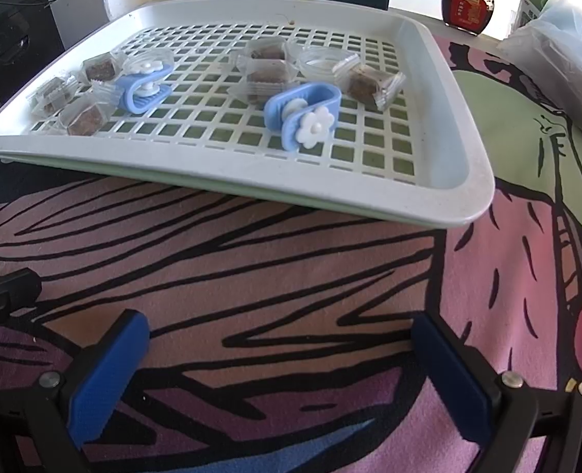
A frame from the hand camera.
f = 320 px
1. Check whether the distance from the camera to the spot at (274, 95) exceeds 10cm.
yes
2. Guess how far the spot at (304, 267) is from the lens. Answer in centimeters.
12.8cm
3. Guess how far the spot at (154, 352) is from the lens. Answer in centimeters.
10.6cm
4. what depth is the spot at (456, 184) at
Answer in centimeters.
11.5cm
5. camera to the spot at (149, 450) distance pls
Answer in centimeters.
8.4cm
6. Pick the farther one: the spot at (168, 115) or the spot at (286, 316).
the spot at (168, 115)
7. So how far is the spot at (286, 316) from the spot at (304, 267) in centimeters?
2.2cm
